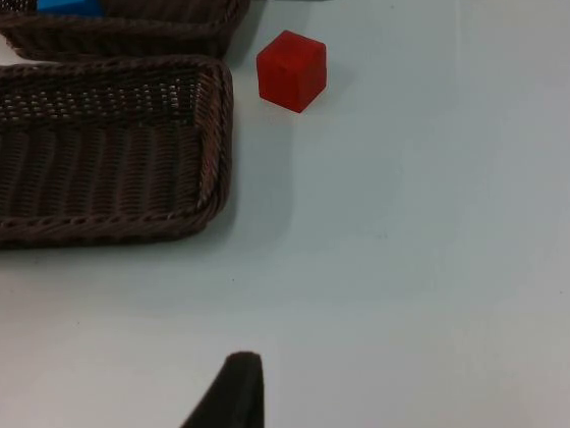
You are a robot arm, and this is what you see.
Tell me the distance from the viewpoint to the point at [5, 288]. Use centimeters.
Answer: 47.8 centimeters
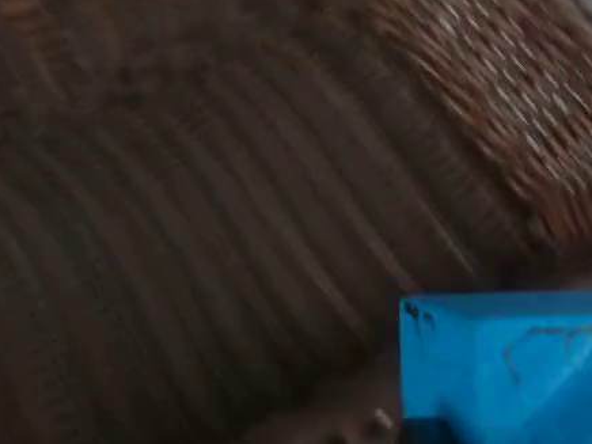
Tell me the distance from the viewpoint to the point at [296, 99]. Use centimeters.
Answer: 31.3 centimeters
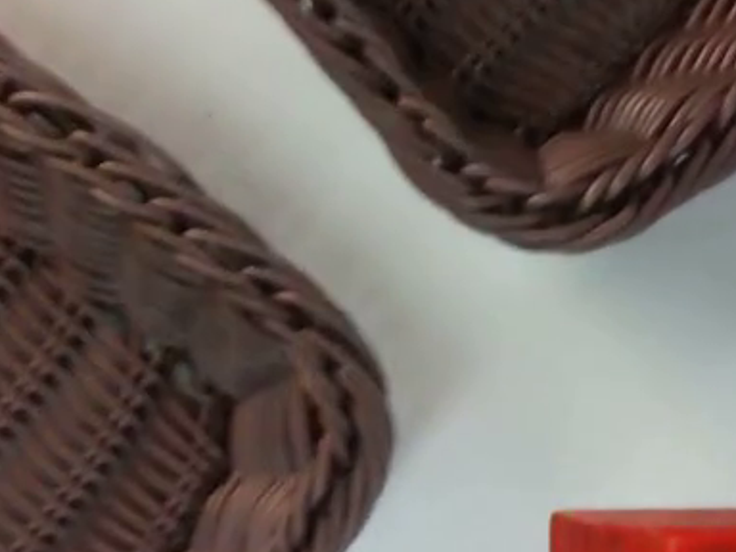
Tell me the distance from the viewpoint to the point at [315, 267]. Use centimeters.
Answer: 31.4 centimeters
